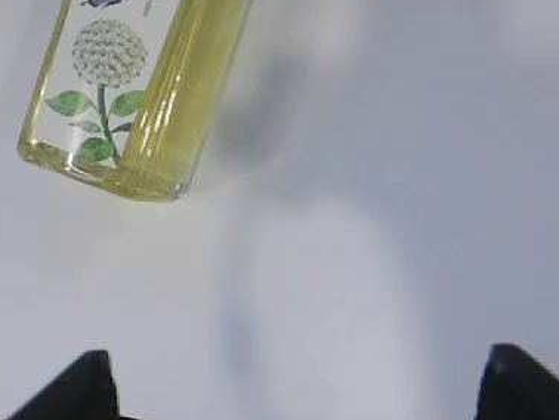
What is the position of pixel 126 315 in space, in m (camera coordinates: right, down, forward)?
(-0.070, 0.049, 0.336)

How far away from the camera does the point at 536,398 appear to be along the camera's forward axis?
9.6 cm

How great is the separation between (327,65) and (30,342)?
7.40 inches

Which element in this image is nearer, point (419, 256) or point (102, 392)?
point (102, 392)

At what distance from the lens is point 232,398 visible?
1.073ft

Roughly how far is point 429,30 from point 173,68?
113 millimetres

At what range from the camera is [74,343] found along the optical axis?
340 mm

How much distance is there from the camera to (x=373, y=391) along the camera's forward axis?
0.316 m

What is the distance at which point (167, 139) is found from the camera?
0.283 metres

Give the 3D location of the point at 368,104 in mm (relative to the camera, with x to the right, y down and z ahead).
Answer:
(39, -46, 315)

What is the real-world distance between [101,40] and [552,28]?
182 millimetres

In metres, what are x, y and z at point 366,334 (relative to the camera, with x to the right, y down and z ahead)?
(0.038, 0.055, 0.316)

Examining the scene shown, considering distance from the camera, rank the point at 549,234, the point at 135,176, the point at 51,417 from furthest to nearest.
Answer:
1. the point at 549,234
2. the point at 135,176
3. the point at 51,417

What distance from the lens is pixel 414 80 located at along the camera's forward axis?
12.27 inches

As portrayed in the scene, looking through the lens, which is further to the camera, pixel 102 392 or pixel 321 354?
pixel 321 354

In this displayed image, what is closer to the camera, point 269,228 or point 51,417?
point 51,417

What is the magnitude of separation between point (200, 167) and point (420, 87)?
0.341 ft

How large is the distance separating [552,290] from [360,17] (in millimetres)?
143

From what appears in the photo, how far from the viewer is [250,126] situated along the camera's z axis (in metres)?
0.325

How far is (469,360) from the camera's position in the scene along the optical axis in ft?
1.011

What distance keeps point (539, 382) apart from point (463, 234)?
211 mm

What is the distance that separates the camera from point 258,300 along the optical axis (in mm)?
325

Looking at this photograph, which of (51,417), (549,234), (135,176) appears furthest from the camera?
(549,234)
